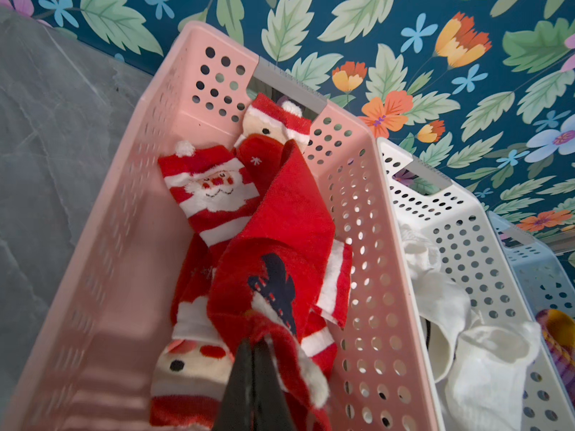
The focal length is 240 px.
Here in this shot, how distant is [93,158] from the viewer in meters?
0.181

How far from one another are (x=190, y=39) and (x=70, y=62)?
12.2 centimetres

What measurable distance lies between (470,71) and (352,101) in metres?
0.129

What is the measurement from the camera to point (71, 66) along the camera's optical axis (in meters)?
0.201

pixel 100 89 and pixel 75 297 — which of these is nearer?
pixel 75 297

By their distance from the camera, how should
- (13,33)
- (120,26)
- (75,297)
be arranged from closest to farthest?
(75,297), (13,33), (120,26)

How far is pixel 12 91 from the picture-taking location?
0.165 m

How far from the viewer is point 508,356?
9.45 inches

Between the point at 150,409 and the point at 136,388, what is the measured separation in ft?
0.048

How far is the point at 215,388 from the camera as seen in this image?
0.143 meters

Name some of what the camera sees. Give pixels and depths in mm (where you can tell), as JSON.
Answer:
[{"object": "pink basket", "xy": [132, 224]}, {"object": "red patterned sock", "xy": [271, 269], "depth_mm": 146}]

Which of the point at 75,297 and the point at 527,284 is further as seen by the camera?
the point at 527,284

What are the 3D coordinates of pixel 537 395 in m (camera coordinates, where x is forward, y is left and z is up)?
(0.282, -0.253, -0.173)

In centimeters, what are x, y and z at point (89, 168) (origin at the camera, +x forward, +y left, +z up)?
(17.6, 16.1, 3.6)

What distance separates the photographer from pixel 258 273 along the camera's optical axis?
0.139 meters

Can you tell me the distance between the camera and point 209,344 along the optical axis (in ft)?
0.483

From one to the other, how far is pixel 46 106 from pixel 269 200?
0.200 m

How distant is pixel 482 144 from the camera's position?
1.320 feet
